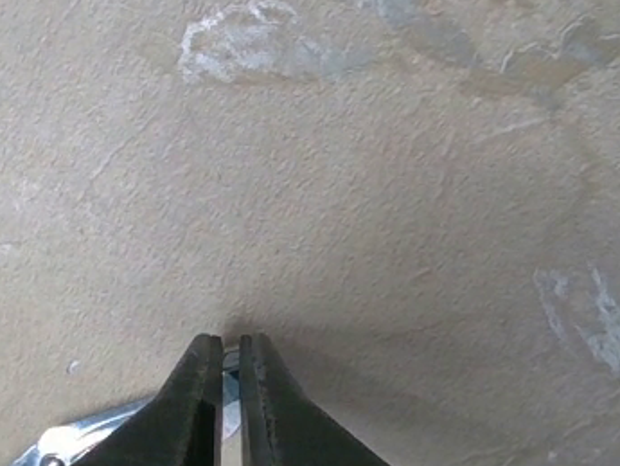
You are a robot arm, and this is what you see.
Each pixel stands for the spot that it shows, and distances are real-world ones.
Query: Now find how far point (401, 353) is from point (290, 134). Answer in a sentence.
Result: Measured in 3D, the distance from point (290, 134) to point (401, 353) is 0.047 m.
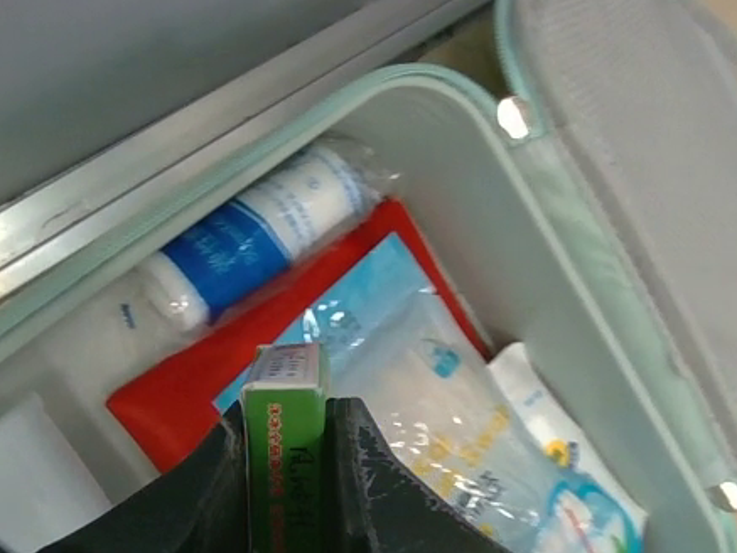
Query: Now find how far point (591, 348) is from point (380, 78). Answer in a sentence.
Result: Measured in 3D, the distance from point (380, 78) to point (591, 348) is 0.129 m.
